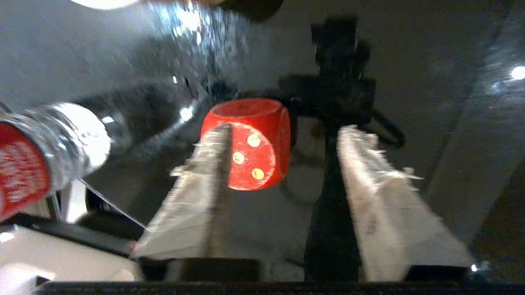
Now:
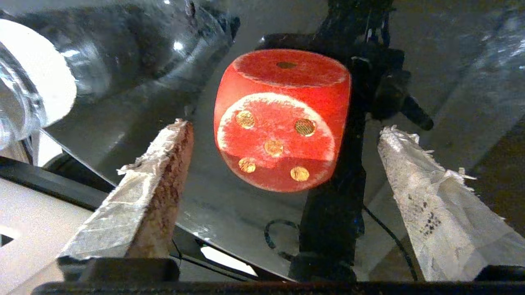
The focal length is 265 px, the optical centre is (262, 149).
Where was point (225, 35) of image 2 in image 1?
[209, 95]
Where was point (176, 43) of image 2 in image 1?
[178, 106]
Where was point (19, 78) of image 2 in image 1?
[73, 137]
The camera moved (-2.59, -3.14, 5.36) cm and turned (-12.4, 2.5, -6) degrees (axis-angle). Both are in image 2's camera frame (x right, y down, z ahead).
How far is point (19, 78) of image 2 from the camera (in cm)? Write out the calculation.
Same point in image 1: (73, 137)
Lens distortion: small
Without the rotation = (73, 137) rotated by (12.4, -2.5, 6) degrees = (52, 54)
Shift in x = 52 − 19 = 33 px
Pixels from centre = 52 − 262 = -210 px
Depth = (focal length × move right − pixels from centre × move ahead) / shift = (265 × (-2.59) − (-210) × 5.36) / 33 = (-686.35 − (-1125.6)) / 33 = 439.25 / 33 = 13.3 cm
